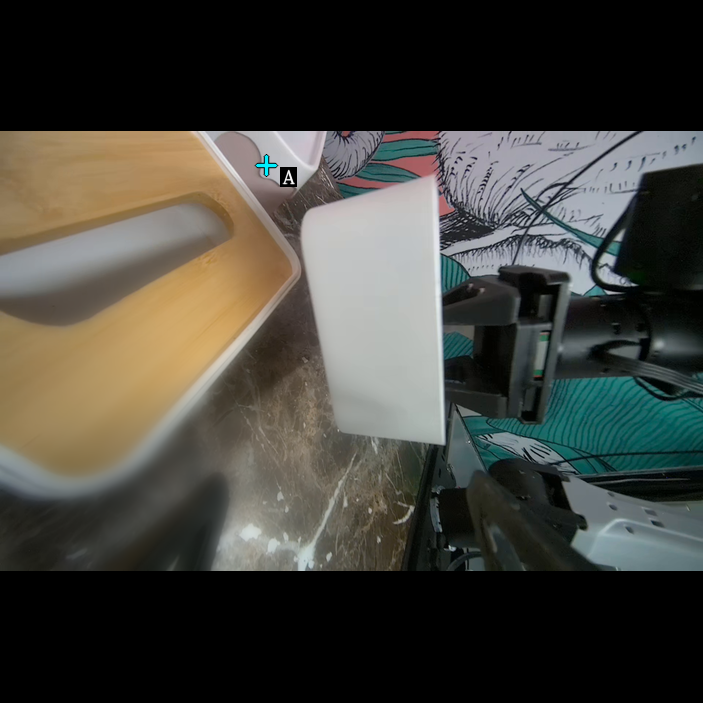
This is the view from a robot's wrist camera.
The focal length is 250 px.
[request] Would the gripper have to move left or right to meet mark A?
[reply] left
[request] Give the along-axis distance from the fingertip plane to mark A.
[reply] 17.6cm
